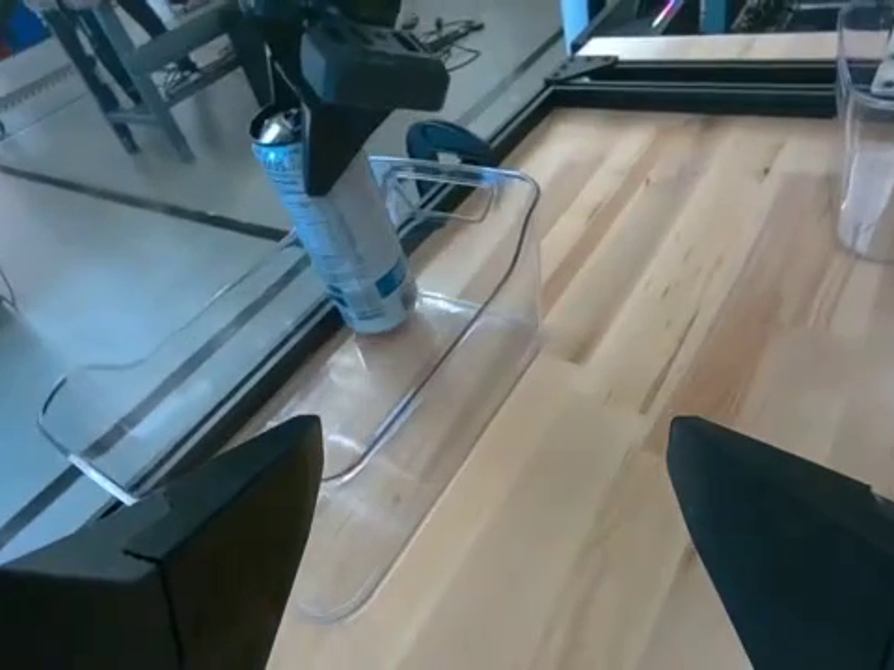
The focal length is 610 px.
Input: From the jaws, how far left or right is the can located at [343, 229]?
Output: Around 7.4 centimeters left.
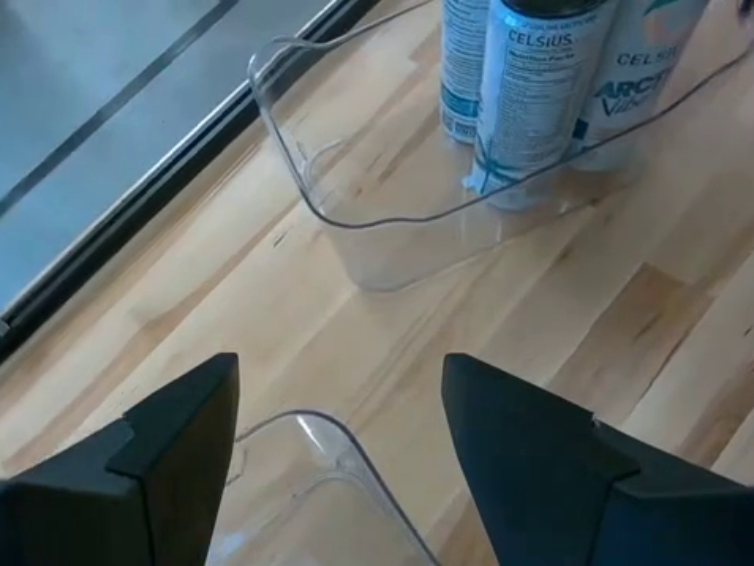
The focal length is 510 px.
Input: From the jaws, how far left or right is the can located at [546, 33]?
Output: Around 10.4 centimeters right.
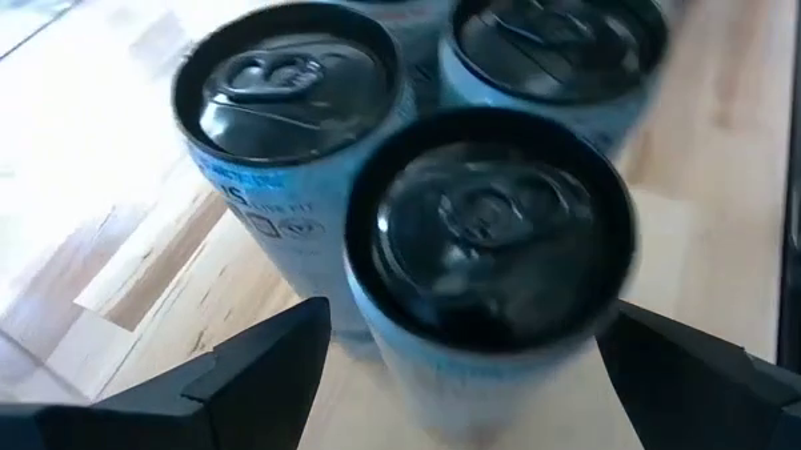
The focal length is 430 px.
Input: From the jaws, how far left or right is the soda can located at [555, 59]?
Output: Around 1.9 centimeters right.
